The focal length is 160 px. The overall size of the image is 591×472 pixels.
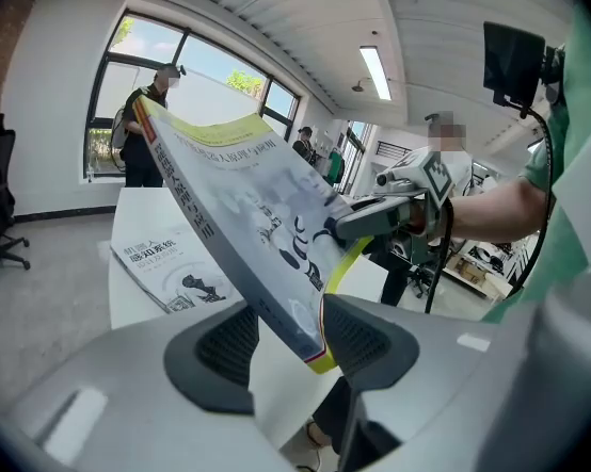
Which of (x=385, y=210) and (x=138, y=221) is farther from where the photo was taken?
(x=138, y=221)

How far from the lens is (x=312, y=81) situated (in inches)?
94.27

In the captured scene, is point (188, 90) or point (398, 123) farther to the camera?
point (398, 123)

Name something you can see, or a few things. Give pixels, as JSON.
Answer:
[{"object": "held book", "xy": [253, 215]}]

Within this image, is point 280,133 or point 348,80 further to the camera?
point 280,133

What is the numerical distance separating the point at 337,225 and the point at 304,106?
3.817 m

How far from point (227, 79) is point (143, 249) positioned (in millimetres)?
2924

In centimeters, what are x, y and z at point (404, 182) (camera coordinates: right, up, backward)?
(14.7, 6.8, -18.5)

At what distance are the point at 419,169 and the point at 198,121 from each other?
9.003 feet

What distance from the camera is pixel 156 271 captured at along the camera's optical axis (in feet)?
0.668

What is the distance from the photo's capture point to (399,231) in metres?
0.211

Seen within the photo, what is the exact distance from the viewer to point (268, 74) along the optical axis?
202.4 centimetres

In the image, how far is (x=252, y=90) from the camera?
6.748 feet

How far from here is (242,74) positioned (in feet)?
5.795

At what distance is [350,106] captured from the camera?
3127 mm

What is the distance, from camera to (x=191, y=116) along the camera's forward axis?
5.400 ft

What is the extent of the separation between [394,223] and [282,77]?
3480 mm

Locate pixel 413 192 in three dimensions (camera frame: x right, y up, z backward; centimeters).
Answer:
(14.9, 5.2, -17.3)
